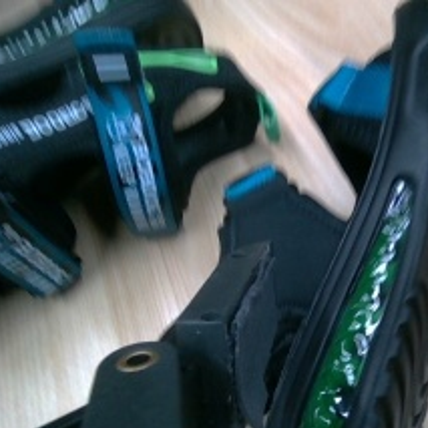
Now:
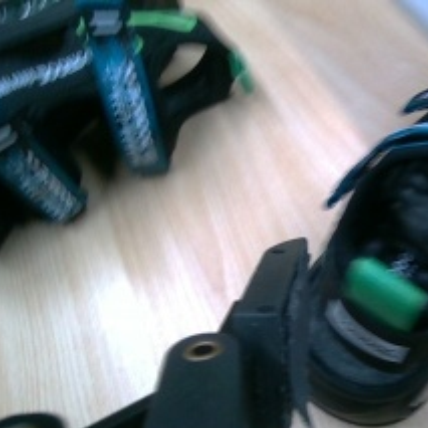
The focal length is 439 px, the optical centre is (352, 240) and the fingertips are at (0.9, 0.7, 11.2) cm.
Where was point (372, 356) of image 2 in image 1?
out of view
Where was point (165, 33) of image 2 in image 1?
[182, 75]
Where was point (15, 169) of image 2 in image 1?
out of view
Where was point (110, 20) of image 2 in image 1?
[114, 66]
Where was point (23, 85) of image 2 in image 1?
[2, 144]
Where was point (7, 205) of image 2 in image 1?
out of view
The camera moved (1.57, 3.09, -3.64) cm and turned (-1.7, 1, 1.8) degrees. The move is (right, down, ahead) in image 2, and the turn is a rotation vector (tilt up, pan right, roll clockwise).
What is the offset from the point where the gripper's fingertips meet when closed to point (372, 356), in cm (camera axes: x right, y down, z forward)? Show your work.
Match in image 1: out of view, so can't triangulate
Depth ≈ 16.1 cm
Right of the camera = (x − centre x) × depth / focal length = (372 − 352) × 16.1 / 439 = 0.7 cm
Down from the camera = (y − centre y) × depth / focal length = (356 − 240) × 16.1 / 439 = 4.3 cm
Offset = (right, down, depth) − fingertips = (0.7, 4.3, 16.1) − (0.9, 0.7, 11.2) = (-0.2, 3.6, 4.9) cm
Between the fingers? no
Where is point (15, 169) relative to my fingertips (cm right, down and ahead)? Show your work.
Match in image 1: out of view, so can't triangulate
Depth ≈ 18.0 cm
Right of the camera ≈ -14.0 cm
Down from the camera ≈ -3.0 cm
Offset = (right, down, depth) − fingertips = (-14.0, -3.0, 18.0) − (0.9, 0.7, 11.2) = (-14.9, -3.7, 6.8) cm
Between the fingers? no
